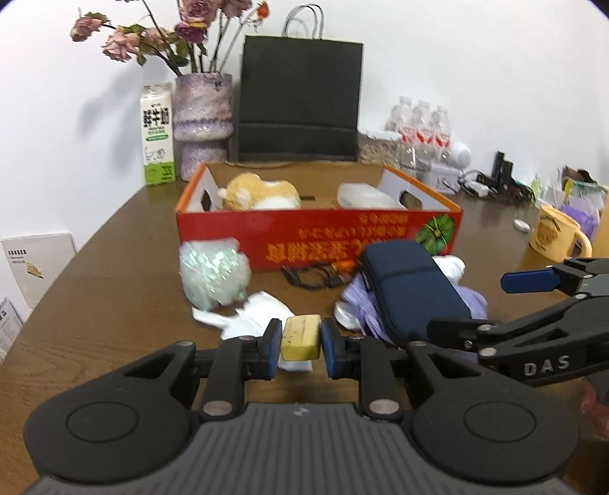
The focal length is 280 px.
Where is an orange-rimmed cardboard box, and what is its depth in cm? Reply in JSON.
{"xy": [316, 232], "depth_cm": 28.7}
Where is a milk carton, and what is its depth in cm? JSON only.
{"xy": [155, 104], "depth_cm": 49.9}
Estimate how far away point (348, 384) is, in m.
0.186
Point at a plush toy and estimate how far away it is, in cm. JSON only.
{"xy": [246, 191], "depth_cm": 37.1}
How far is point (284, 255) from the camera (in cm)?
29.5
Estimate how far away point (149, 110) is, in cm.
49.9
